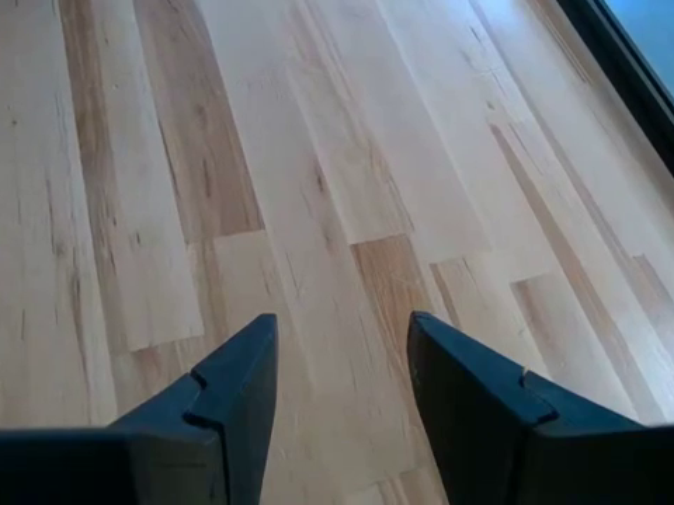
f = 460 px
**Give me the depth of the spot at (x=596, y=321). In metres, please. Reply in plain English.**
The spot at (x=596, y=321) lies at roughly 0.285 m from the camera.

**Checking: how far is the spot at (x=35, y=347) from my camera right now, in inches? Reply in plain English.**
From the viewpoint of this photo, the spot at (x=35, y=347) is 7.6 in away.

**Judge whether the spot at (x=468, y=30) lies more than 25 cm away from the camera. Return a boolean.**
true

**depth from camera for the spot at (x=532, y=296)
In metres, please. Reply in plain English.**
The spot at (x=532, y=296) appears at a camera distance of 0.280 m.

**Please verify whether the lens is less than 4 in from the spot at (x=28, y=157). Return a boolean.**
false

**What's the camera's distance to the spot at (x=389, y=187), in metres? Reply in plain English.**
The spot at (x=389, y=187) has a depth from the camera of 0.284 m.

